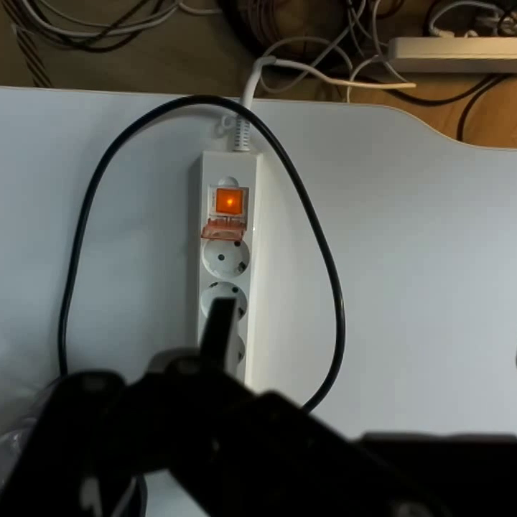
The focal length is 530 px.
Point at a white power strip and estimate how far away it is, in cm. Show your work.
Location: (418, 54)
Endpoints: (471, 37), (471, 72)
Apparent span = 72 − 37 = 35 px
True span ≈ 6.7 cm
Distance from the camera = focal length × true span / apparent span = 530 × 6.7 / 35 = 101.5 cm
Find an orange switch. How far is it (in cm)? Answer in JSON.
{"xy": [227, 194], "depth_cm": 42.4}
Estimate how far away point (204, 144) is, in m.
0.45
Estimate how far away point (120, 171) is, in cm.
46.2
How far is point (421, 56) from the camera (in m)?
1.03
